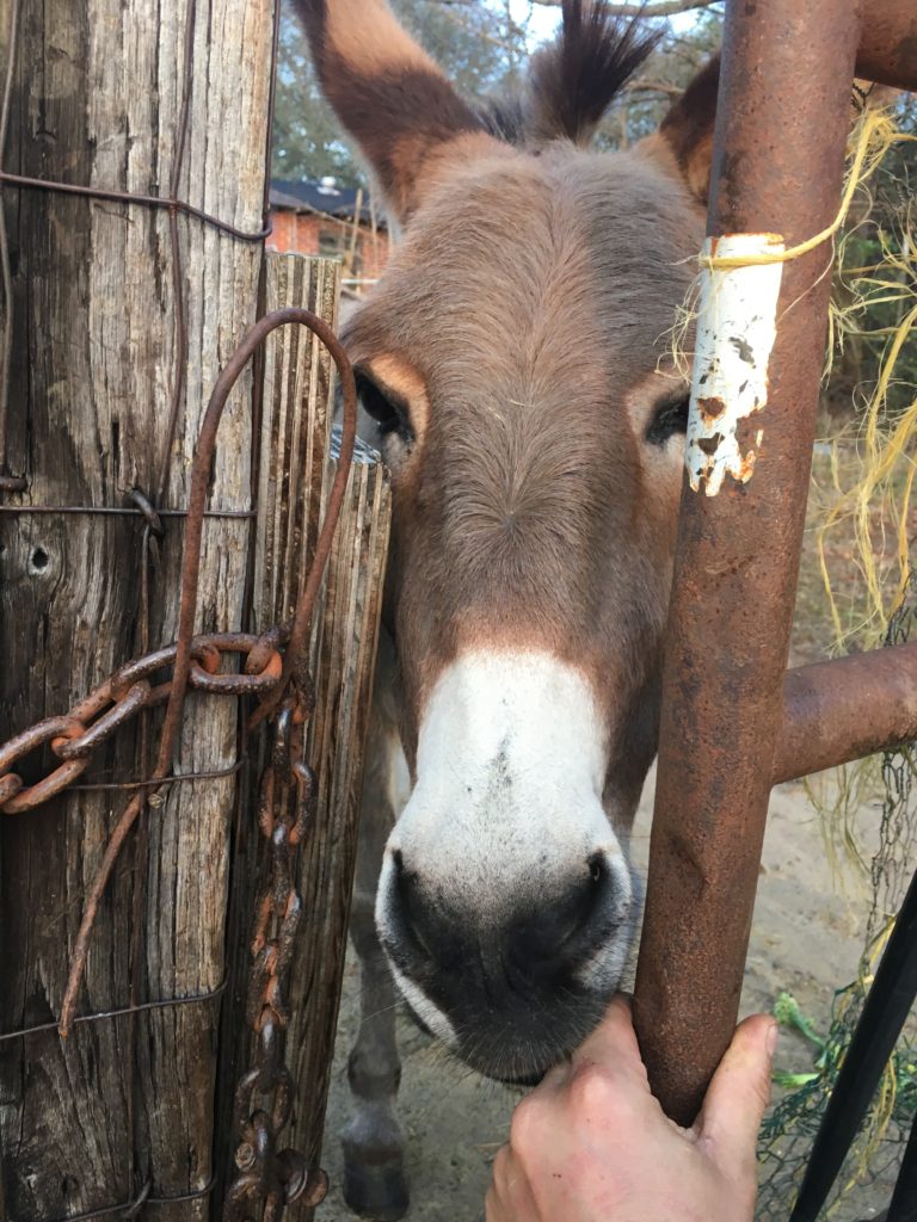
1. Give the depth of the rusty wire at 186,609 relative to the camera.
Options: 48.6 centimetres | 16.9 centimetres | 10.0 centimetres | 28.7 centimetres
48.6 centimetres
